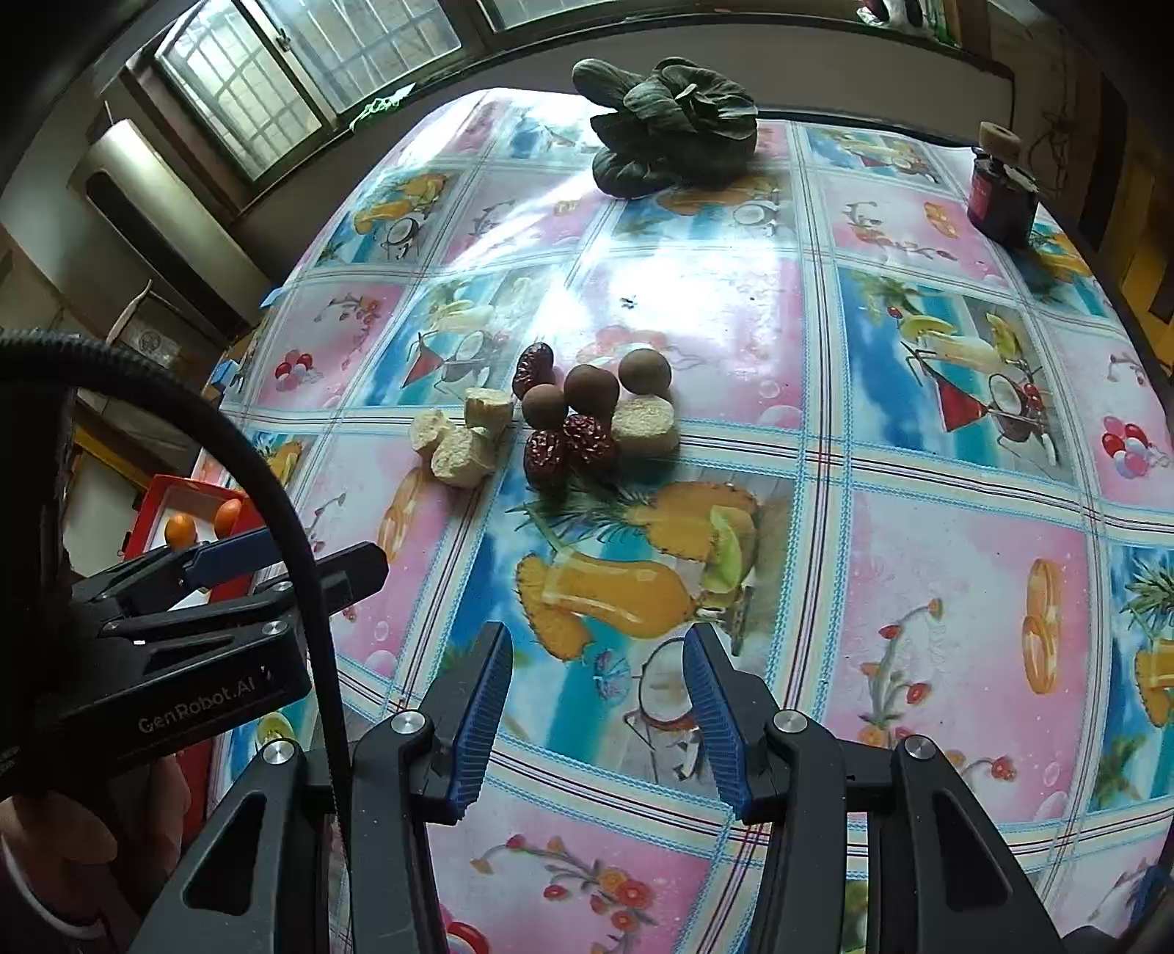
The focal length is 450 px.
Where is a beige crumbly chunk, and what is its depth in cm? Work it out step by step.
Position in the image: (642, 425)
Edge pixels: (611, 427), (675, 423)
Size in the image = √((675 - 611)² + (427 - 423)²) = 64 px
True size ≈ 2.6 cm
Depth = focal length × true size / size in the image = 450 × 2.6 / 64 = 18.3 cm
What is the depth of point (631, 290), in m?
0.23
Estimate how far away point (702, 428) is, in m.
0.19
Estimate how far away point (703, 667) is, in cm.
10.0
